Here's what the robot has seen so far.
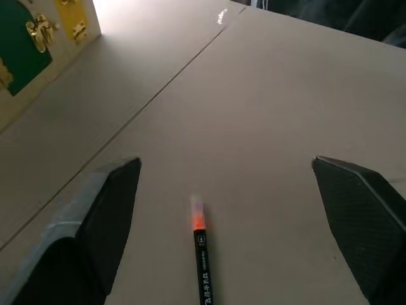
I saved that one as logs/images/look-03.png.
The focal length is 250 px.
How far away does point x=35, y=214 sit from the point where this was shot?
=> 8 inches
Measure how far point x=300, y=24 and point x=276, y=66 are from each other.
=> 6 inches
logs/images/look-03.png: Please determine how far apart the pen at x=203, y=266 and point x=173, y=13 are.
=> 16 inches
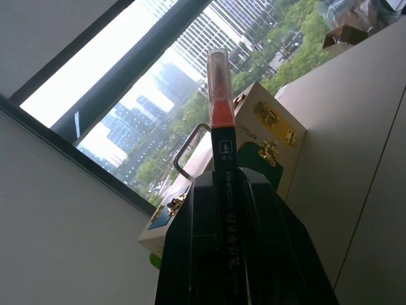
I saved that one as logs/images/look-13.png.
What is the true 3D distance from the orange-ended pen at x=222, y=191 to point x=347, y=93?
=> 16 inches
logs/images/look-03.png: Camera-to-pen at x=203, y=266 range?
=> 7 inches
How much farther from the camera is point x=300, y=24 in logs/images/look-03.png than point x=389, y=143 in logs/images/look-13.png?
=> 6 inches
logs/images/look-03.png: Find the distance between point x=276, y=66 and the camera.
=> 14 inches
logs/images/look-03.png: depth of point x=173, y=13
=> 16 inches
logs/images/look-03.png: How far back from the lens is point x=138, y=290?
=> 7 inches
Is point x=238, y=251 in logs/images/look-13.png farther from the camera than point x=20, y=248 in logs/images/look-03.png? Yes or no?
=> no
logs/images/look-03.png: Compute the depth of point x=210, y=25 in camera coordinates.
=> 16 inches
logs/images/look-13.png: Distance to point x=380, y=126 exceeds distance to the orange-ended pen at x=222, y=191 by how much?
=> 8 inches
